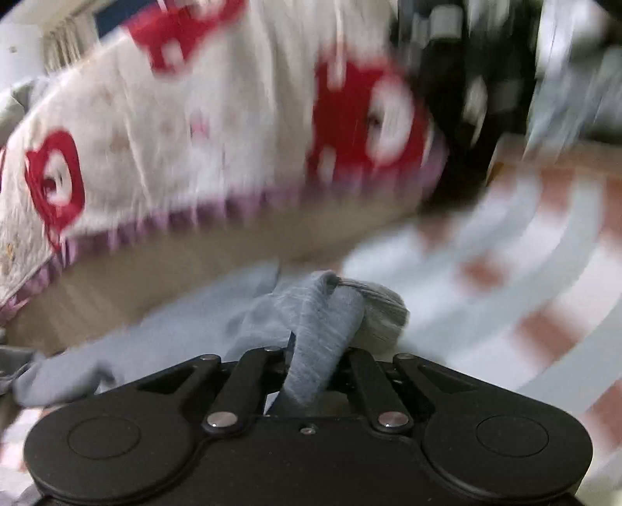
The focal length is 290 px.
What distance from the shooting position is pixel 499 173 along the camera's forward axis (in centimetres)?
39.8

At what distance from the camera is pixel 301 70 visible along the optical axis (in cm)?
35.0

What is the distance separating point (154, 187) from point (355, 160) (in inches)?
12.42

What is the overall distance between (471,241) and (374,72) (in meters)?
0.285

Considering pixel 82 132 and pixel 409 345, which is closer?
pixel 409 345

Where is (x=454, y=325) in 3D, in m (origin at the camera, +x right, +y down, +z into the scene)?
(0.154, 0.062, 0.268)

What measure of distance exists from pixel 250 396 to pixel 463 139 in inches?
20.48

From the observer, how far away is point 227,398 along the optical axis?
6.5 centimetres

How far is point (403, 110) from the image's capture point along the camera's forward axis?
1.150 ft

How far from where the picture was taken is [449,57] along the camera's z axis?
324 mm

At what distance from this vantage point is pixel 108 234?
0.422 meters

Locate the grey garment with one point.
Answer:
(318, 323)

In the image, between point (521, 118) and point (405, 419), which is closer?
point (405, 419)

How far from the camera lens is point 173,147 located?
37.6 cm

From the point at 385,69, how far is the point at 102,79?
0.463 metres

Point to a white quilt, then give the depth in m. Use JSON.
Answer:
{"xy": [175, 116], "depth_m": 0.359}

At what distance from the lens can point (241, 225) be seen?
1.498 feet

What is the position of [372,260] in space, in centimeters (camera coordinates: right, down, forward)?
(10.1, -0.8, 43.2)
